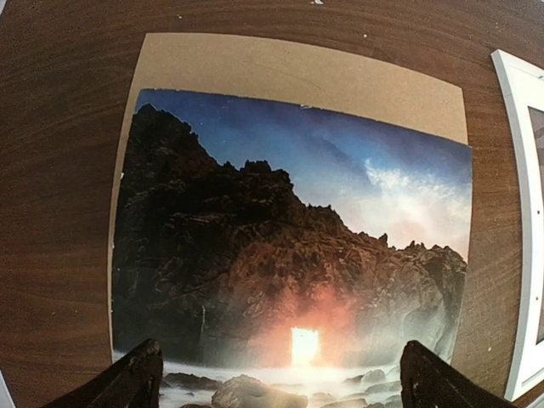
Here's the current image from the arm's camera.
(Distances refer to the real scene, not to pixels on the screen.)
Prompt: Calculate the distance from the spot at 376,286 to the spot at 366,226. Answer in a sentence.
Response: The straight-line distance between the spot at 376,286 and the spot at 366,226 is 4.8 centimetres.

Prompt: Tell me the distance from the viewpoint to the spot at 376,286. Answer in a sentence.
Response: The spot at 376,286 appears at a camera distance of 21.0 centimetres.

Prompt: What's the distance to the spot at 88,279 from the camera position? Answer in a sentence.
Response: The spot at 88,279 lies at roughly 18.1 centimetres from the camera.

